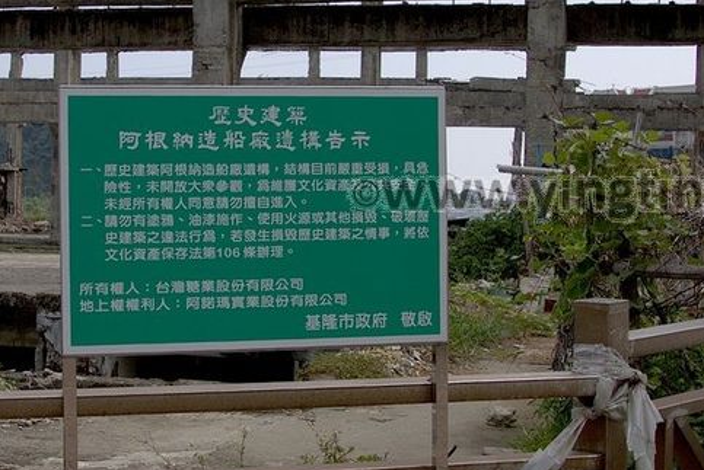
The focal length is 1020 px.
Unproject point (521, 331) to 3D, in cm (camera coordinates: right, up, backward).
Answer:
(171, -98, -1087)

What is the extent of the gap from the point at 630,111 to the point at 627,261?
15.3 meters

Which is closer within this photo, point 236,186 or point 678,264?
point 236,186

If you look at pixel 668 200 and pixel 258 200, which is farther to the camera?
pixel 668 200

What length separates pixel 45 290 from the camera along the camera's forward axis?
31.4 ft

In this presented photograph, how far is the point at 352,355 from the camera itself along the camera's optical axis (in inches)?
339

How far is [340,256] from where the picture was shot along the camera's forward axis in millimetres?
2517

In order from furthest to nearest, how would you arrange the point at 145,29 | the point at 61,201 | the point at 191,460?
the point at 145,29 > the point at 191,460 > the point at 61,201

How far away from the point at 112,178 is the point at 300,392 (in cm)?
72

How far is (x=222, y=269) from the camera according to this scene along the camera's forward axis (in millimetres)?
2404

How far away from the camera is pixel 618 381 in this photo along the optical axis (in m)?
2.88

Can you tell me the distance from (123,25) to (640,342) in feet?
38.5

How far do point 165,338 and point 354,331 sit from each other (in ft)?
1.55

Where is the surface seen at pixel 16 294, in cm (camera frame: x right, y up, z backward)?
(-315, -57, -932)

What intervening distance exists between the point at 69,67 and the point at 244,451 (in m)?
19.3

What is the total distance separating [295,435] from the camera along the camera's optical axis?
635cm

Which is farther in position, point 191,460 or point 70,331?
point 191,460

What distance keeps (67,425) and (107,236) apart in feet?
1.48

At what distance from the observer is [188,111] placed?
7.73 feet

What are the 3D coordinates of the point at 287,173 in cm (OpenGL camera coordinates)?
(-16, 15, -246)

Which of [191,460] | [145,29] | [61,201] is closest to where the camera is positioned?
[61,201]

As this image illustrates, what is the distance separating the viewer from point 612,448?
2904mm

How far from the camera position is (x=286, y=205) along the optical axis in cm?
246
